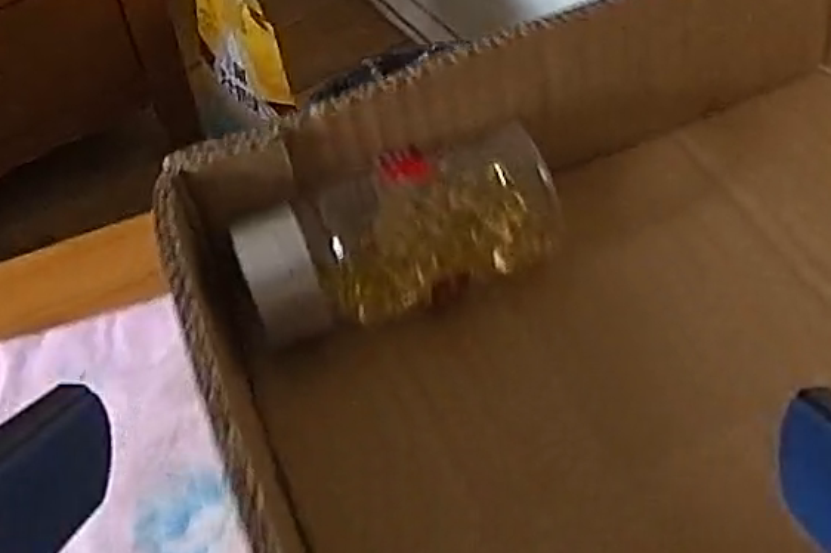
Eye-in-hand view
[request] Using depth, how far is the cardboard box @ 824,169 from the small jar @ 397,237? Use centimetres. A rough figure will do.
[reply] about 15 centimetres
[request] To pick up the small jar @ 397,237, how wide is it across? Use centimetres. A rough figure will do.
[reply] about 4 centimetres
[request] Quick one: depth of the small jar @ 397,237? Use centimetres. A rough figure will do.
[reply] about 32 centimetres
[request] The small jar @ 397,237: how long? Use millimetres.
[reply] about 93 millimetres
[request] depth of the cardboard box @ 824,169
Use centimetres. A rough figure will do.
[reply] about 36 centimetres
